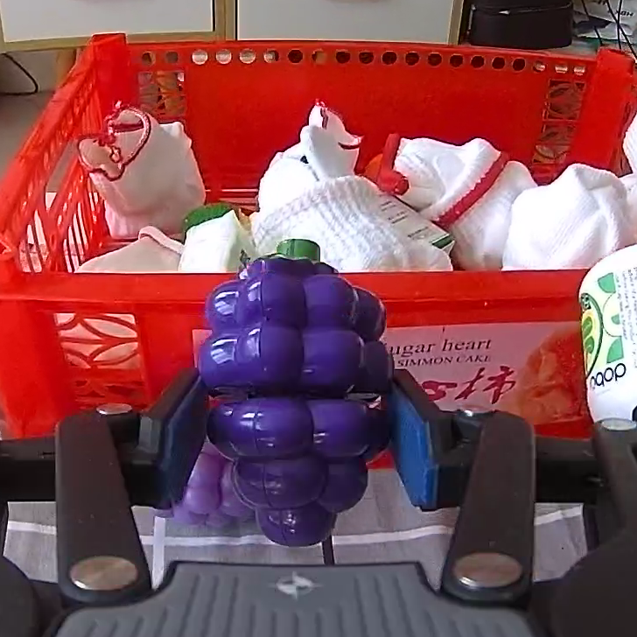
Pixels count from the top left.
Q1. Suppose the image is cut down the middle and the two halves trade places. Would the part of the red basket at (72, 341) then sit in the right-hand half?
A: yes B: no
A1. A

Q2. If you covered the left half of this photo with your hand, would most of the red basket at (72, 341) still be visible?
A: no B: yes
A2. A

